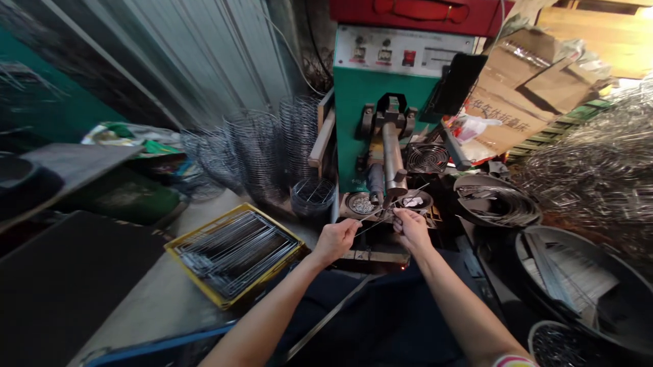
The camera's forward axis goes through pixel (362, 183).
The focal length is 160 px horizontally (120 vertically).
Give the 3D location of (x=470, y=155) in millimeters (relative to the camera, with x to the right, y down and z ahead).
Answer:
(555, -188, 819)

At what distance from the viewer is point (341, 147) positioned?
25.85 inches

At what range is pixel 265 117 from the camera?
2.393 feet

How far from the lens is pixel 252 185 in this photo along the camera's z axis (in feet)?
3.047

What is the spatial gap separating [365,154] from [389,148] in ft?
1.019

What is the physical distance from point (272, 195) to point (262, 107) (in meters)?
0.816

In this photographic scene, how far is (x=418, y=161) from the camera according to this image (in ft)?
2.026

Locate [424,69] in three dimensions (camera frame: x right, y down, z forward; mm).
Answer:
(158, -377, 403)

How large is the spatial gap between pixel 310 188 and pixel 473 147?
0.909 m

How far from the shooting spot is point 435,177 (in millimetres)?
972

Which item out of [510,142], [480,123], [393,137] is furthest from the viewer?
[510,142]

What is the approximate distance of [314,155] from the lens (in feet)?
1.331

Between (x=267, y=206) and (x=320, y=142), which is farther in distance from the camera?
(x=267, y=206)

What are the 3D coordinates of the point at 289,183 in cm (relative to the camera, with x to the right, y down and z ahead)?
(-47.7, 0.3, 104.6)

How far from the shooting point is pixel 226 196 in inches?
44.98

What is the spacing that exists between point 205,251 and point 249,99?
1225 mm

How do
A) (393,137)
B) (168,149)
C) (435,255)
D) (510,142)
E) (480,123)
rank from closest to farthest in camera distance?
(435,255), (393,137), (480,123), (510,142), (168,149)

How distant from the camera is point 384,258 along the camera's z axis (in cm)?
82.4

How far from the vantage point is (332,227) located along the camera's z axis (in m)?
0.311

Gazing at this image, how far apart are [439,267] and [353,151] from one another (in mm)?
570

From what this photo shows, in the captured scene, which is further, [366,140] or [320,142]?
[366,140]

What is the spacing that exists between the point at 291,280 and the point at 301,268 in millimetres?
26

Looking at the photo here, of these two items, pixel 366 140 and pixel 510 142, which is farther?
pixel 510 142
